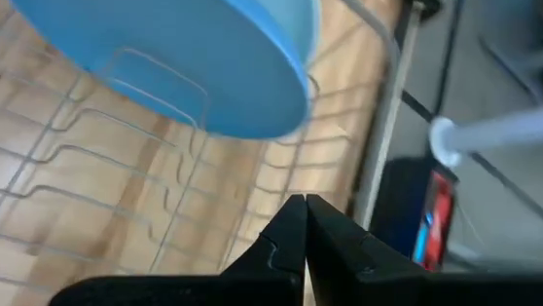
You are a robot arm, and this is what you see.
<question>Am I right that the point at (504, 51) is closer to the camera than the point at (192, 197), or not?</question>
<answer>No</answer>
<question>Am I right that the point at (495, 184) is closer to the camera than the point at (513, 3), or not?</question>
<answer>Yes</answer>
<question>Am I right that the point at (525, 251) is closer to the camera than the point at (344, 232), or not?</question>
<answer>No</answer>
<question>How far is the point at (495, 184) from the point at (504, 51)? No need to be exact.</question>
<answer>4 ft</answer>
